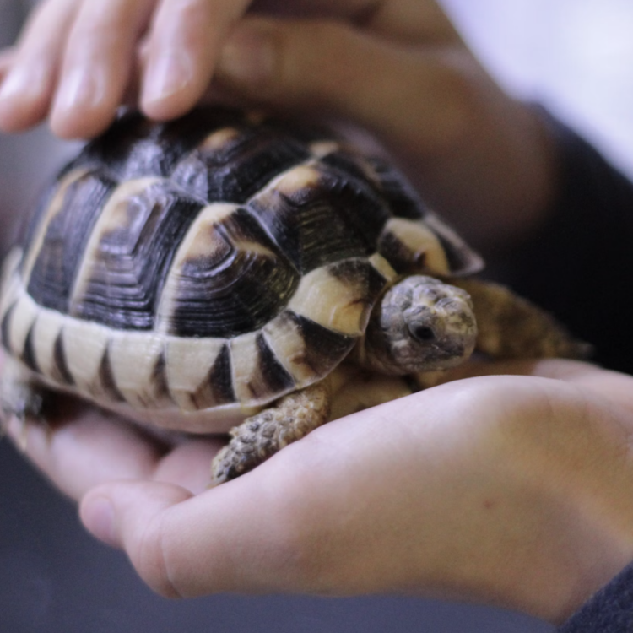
Taking depth into account, the tortoise shell near (209, 262) and the point at (182, 165) are 3.1 cm apart.
In this image, the depth of the point at (327, 489) is roughly 20.0 cm.
In terms of distance to the camera, between the point at (324, 451) and the tortoise shell the larger belongs to the tortoise shell.
The z-distance from the camera to the point at (337, 527) is 20.1 cm.
